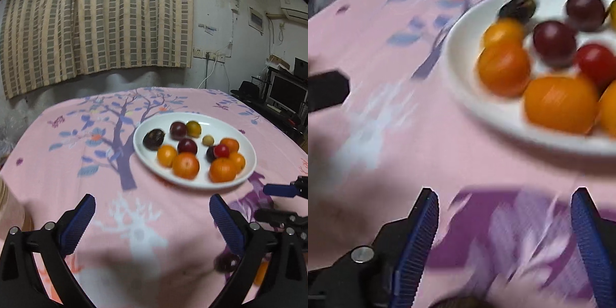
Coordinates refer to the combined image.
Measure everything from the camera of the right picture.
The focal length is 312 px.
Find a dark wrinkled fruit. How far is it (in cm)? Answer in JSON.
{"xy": [517, 7], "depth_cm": 27.6}
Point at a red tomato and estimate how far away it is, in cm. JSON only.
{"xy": [596, 61], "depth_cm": 18.1}
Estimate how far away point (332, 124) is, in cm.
25.6
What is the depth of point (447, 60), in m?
0.23
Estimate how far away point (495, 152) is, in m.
0.21
